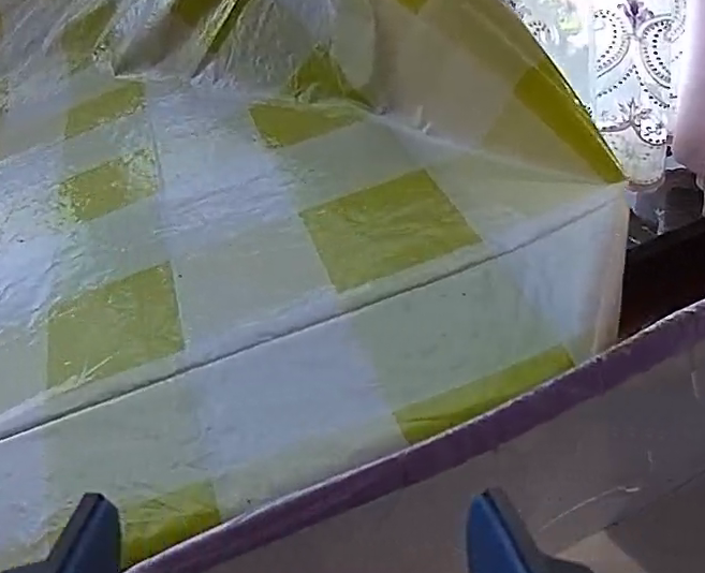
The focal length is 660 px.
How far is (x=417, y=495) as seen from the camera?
0.182 meters

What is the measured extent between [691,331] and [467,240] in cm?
8.7

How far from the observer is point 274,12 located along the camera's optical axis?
0.348 m

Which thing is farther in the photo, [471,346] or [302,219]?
[302,219]

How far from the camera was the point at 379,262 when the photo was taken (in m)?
0.240

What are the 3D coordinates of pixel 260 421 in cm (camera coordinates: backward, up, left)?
(-19.7, -4.1, 2.8)

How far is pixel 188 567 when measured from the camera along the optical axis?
0.525 feet

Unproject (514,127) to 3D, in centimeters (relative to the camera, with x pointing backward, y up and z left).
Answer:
(-26.1, 6.6, -6.7)

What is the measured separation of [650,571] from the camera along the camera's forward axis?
0.238 metres

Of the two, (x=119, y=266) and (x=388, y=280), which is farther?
(x=119, y=266)

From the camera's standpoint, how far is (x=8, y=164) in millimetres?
378

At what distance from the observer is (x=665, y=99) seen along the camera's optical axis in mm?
1017

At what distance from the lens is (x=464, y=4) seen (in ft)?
0.859

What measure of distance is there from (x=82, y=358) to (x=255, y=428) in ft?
0.272

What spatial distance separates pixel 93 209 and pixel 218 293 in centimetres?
11.0

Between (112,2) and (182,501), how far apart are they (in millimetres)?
433

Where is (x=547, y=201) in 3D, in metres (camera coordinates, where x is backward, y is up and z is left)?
(-0.243, 0.033, -0.074)

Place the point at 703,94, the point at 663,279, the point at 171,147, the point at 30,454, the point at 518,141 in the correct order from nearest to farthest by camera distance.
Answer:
the point at 30,454 < the point at 518,141 < the point at 171,147 < the point at 703,94 < the point at 663,279

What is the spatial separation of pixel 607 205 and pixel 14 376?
0.236 meters

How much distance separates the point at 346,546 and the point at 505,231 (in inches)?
4.91

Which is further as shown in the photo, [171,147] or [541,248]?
[171,147]

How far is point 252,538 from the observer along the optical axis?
16.5 centimetres

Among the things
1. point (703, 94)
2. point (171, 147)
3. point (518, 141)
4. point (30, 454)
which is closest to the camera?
point (30, 454)
